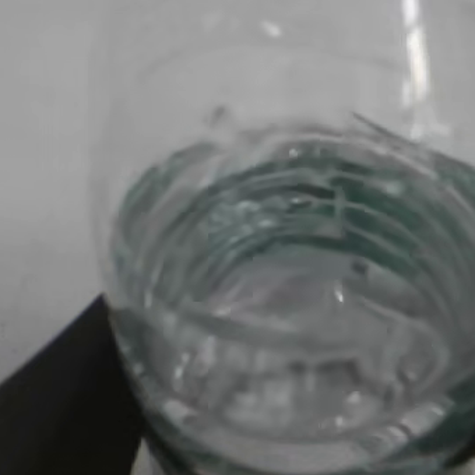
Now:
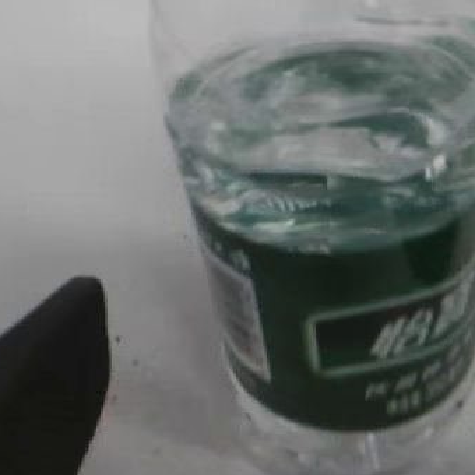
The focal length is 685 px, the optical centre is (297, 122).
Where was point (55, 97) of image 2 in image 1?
out of view
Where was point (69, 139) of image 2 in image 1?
out of view
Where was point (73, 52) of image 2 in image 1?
out of view
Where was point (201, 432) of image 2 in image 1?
out of view
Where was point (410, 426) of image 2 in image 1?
out of view
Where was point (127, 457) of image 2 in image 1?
out of view
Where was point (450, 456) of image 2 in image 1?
out of view
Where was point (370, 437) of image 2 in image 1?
out of view
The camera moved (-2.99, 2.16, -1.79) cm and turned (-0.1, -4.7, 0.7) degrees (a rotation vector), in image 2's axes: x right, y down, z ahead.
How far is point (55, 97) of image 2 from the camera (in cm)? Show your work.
In image 1: out of view, so can't triangulate
Depth ≈ 30.0 cm
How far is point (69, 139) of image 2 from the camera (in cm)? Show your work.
In image 1: out of view, so can't triangulate
Depth ≈ 27.3 cm
